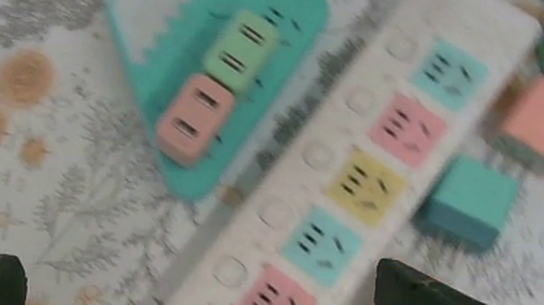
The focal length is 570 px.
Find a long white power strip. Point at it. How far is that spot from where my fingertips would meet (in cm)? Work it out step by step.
Where the fingertips would meet: at (197, 269), depth ≈ 14.9 cm
Long white power strip: at (345, 182), depth ≈ 32.3 cm
Ahead = object depth - fingertip depth = 32.3 - 14.9 = 17.4 cm
Right of the fingertips ≈ 8.5 cm
Down from the fingertips ≈ -2.7 cm
Distance = √(ahead² + right² + down²) = √(17.4² + 8.5² + (-2.7)²) = 19.6 cm
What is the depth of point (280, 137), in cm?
36.3
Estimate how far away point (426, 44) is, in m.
0.334
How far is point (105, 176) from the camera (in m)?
0.369
